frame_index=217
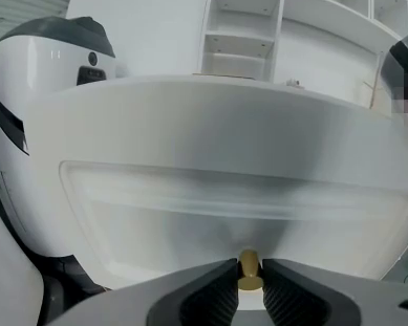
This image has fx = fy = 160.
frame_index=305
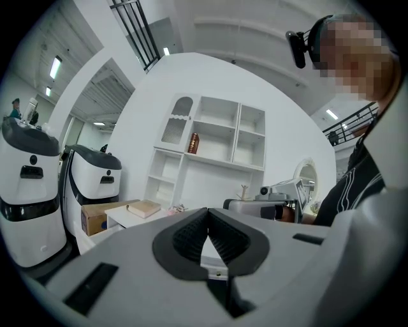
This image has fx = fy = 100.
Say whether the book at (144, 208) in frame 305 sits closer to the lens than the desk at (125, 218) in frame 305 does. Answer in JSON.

{"answer": false}

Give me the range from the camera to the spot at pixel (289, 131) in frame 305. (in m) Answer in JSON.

{"answer_m": 1.070}

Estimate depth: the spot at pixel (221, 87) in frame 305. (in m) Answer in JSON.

{"answer_m": 1.206}

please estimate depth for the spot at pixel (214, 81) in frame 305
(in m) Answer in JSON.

{"answer_m": 1.237}

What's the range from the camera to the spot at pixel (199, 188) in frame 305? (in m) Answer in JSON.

{"answer_m": 0.970}

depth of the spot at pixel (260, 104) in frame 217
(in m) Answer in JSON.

{"answer_m": 0.093}

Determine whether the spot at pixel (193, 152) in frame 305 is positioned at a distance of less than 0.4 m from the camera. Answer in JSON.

{"answer": false}

